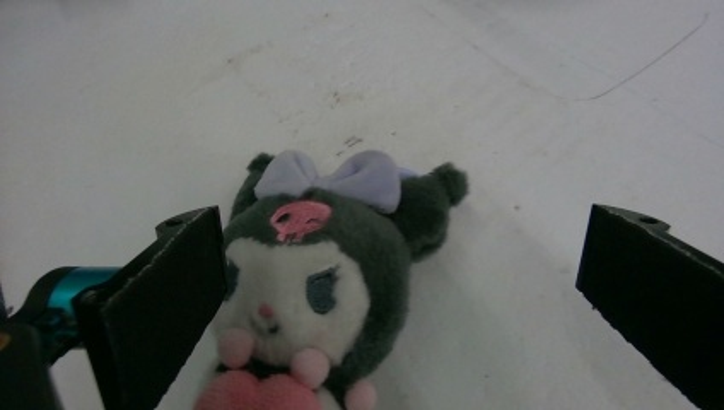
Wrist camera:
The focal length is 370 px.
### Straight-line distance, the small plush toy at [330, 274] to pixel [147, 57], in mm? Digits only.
211

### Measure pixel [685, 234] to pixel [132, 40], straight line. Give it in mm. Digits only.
319

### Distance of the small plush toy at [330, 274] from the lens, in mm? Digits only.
97

